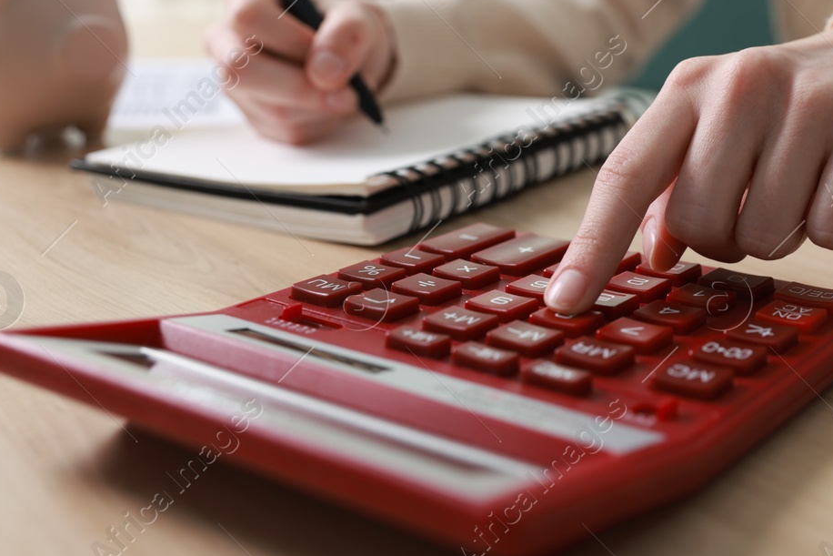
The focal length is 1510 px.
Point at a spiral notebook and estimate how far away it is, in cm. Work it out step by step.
Pixel: (369, 166)
Edges: (98, 193), (635, 118)
Size in the image = sqrt((635 - 98)**2 + (193 - 118)**2) = 542 px
Physical size ~ 18.5 cm
Distance from the camera = focal length * physical size / size in the image = 1510 * 18.5 / 542 = 51.5 cm
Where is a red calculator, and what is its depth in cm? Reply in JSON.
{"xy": [467, 383], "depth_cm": 34.9}
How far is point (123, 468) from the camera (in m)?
0.339
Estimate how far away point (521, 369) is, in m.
0.352
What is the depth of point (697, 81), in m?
0.416
